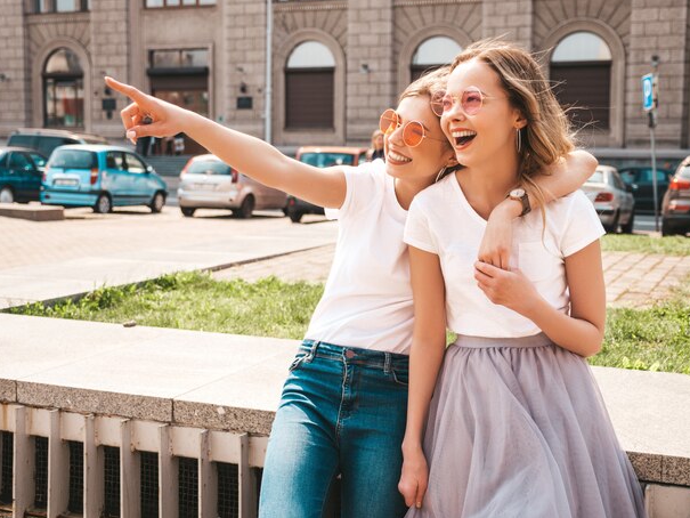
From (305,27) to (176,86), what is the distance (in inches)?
254

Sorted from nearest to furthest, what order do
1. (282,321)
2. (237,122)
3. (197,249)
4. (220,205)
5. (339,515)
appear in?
(339,515) → (282,321) → (197,249) → (220,205) → (237,122)

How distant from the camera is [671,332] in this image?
595 cm

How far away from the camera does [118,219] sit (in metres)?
20.1

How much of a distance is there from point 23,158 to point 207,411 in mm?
21484

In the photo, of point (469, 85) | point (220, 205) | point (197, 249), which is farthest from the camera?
point (220, 205)

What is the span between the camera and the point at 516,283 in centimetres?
253

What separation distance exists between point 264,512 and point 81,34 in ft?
130

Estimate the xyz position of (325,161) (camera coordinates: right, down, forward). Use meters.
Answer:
(-0.46, -2.31, 21.83)

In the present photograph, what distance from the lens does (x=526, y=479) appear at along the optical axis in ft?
8.23

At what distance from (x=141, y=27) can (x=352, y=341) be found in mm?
38004

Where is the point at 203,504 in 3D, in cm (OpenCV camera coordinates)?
(-55, 95, 356)

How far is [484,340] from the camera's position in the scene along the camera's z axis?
275 cm

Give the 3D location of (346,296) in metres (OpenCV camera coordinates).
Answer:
(0.00, 0.12, 3.01)

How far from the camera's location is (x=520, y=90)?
2647mm

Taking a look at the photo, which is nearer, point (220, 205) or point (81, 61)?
point (220, 205)

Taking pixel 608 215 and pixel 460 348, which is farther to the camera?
pixel 608 215

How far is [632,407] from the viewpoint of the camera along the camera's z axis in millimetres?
3598

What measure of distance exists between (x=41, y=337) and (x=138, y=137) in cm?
258

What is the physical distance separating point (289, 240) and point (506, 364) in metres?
10.6

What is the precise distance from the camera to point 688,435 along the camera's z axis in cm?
319

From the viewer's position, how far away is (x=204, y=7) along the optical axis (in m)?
37.5

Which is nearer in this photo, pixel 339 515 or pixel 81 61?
pixel 339 515
